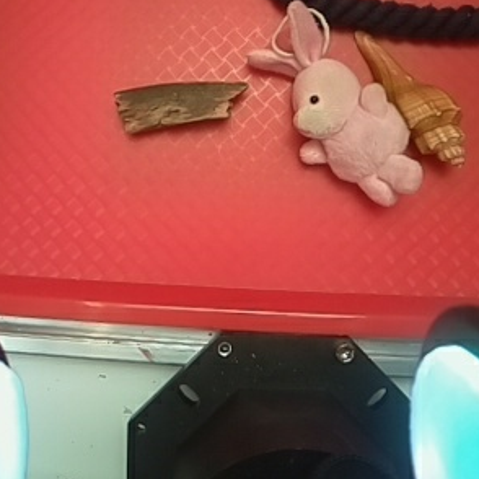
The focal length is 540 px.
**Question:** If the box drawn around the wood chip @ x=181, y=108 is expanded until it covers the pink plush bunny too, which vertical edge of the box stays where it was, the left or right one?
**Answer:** left

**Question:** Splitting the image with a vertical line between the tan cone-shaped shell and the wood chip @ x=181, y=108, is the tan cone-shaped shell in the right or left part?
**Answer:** right

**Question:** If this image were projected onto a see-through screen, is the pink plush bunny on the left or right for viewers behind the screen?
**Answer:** left

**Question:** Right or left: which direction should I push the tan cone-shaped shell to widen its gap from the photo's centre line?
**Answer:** right

